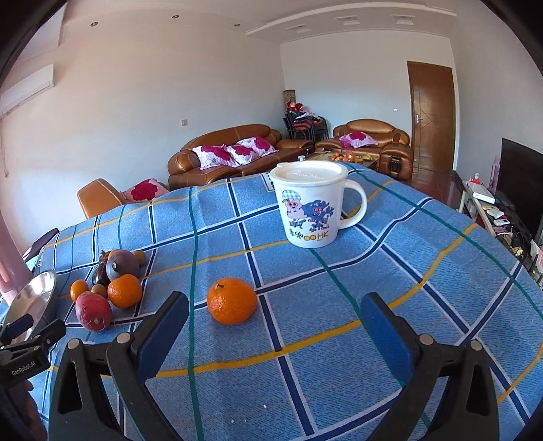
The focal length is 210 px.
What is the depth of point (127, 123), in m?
1.778
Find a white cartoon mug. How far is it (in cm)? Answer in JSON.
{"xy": [310, 189], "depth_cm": 22.1}
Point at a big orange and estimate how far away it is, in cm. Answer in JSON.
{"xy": [230, 297], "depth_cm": 17.1}
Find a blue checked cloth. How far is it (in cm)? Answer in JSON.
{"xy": [300, 371], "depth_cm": 13.4}
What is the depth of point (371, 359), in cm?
12.8
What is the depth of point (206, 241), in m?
0.319
